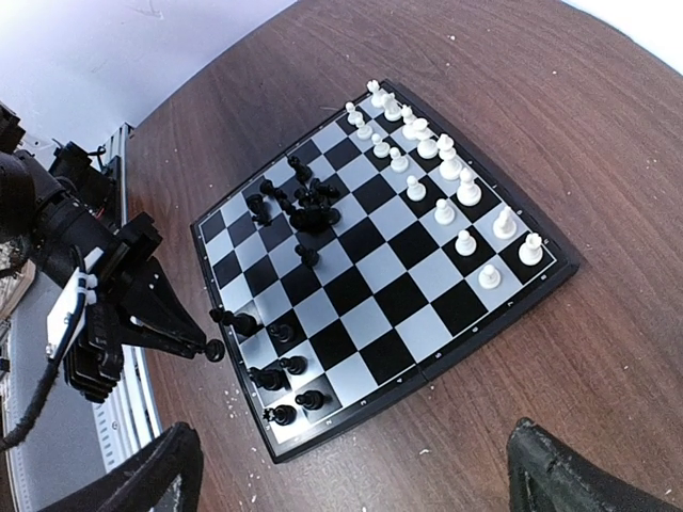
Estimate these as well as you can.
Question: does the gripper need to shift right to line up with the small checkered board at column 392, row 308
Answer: Yes

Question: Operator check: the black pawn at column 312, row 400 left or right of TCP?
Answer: Confirmed: left.

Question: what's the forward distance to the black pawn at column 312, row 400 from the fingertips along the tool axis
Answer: Looks like 13.0 centimetres.

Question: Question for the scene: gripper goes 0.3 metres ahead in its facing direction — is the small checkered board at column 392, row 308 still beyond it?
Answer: No

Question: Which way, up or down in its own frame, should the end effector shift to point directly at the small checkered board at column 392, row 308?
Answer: Move down.

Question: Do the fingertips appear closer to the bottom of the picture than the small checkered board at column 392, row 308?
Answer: Yes.

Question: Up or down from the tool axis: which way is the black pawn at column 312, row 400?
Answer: Go down.

